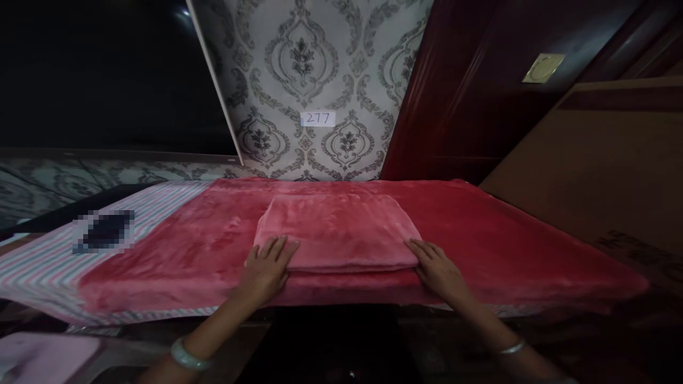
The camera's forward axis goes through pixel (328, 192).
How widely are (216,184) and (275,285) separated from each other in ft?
2.075

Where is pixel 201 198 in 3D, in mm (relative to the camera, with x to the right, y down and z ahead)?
(-463, 30, 624)

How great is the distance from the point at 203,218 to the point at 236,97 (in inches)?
20.87

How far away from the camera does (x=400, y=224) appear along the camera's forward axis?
18.26 inches

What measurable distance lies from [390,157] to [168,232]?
2.703ft

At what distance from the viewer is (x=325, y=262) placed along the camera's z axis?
350 mm

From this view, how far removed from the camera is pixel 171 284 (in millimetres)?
355

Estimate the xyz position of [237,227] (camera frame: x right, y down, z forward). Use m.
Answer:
(-0.261, 0.131, 0.489)

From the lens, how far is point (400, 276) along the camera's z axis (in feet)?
1.203

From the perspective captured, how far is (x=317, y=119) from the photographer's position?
636mm

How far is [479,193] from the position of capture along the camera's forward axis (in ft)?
2.382

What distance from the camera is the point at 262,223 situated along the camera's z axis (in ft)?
1.450

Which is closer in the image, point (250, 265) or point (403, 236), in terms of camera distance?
point (250, 265)

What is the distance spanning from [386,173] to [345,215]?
0.440 m

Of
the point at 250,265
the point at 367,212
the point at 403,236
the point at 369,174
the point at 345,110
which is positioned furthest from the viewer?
the point at 369,174

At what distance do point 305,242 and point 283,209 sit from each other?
153mm

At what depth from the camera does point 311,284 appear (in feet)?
1.158

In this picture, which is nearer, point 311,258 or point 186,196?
point 311,258

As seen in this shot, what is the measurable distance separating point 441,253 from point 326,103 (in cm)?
67.9

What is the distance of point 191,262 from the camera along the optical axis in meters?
0.391

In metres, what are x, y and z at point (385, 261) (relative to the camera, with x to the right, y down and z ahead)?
(0.119, 0.191, 0.362)

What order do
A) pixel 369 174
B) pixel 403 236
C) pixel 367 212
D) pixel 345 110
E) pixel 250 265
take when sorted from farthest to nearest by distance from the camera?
pixel 369 174 > pixel 345 110 > pixel 367 212 > pixel 403 236 > pixel 250 265

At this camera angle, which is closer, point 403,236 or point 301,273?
point 301,273
